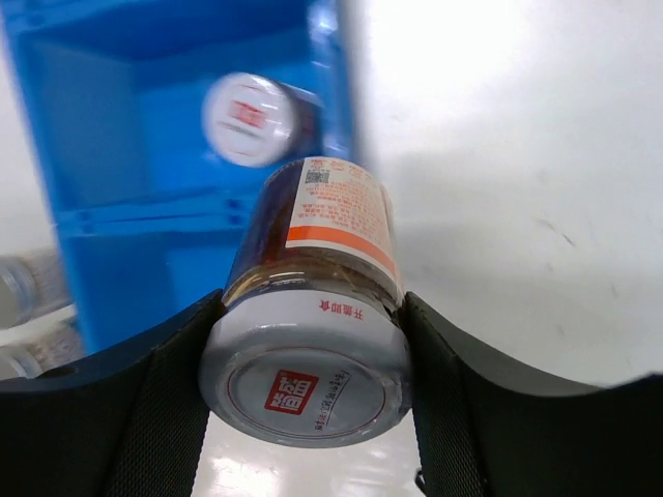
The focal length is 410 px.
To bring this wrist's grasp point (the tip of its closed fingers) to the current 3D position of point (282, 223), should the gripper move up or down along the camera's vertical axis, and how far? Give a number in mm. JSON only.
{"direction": "up", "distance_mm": 27}

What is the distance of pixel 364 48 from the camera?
32.7 centimetres

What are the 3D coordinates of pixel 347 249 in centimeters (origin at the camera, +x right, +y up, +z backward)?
(0.5, 0.2, -12.1)

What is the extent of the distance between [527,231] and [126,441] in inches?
12.73

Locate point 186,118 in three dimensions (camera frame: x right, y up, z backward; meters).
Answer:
(-0.139, 0.131, -0.388)

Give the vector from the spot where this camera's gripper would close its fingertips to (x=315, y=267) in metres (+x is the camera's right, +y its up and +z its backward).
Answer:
(0.002, 0.013, 0.038)

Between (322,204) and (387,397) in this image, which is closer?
(387,397)

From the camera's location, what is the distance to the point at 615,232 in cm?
30.7

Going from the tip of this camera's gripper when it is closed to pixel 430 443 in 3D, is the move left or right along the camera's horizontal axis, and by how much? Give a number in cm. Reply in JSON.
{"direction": "right", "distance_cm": 3.1}

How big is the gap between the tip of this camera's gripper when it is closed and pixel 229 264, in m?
0.284

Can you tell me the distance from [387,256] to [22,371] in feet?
1.155

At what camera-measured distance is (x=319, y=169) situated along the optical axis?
0.158m

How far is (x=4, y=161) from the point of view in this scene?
47.7 cm

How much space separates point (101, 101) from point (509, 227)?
37.0 cm

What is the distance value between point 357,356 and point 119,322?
0.344 metres

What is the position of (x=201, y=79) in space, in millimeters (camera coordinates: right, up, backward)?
(-121, 163, -373)

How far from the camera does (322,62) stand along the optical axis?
0.946 feet

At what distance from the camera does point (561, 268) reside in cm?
32.5

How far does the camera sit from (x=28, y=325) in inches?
21.25

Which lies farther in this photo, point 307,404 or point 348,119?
point 348,119

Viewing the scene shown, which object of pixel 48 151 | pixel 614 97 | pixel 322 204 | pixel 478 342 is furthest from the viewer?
pixel 48 151

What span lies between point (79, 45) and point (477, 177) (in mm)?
338

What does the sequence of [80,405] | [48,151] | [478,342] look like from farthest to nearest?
1. [48,151]
2. [478,342]
3. [80,405]

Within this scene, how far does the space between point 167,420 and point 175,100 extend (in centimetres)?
36.6

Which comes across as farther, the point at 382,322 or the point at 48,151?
the point at 48,151

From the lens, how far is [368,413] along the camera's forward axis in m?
0.115

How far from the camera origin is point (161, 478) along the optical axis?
0.090 meters
